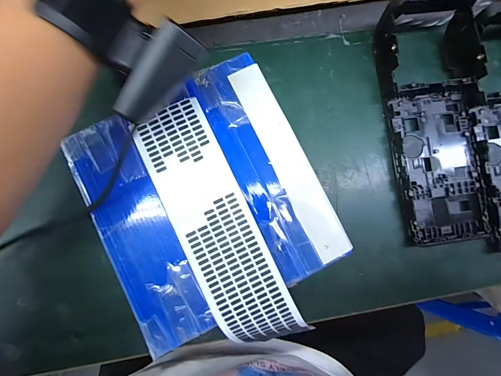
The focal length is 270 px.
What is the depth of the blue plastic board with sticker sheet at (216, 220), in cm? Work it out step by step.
Endpoints: (182, 87), (304, 331)
Actual span ≈ 23.9 cm
Apparent span = √((304 - 182)² + (331 - 87)²) = 273 px
Distance = focal length × actual span / apparent span = 270 × 23.9 / 273 = 23.6 cm
